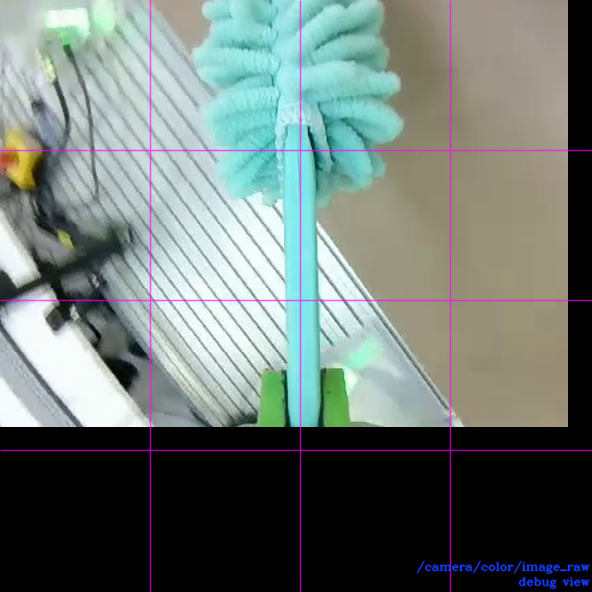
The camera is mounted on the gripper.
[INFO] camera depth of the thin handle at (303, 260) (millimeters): 130
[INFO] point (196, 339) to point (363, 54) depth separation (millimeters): 642
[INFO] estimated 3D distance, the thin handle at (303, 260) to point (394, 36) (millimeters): 341
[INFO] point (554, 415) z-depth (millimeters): 428
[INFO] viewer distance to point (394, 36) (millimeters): 409
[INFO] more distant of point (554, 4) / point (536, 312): point (536, 312)
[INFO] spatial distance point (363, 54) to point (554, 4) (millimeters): 317
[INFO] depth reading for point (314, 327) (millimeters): 126
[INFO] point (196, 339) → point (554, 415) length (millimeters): 568
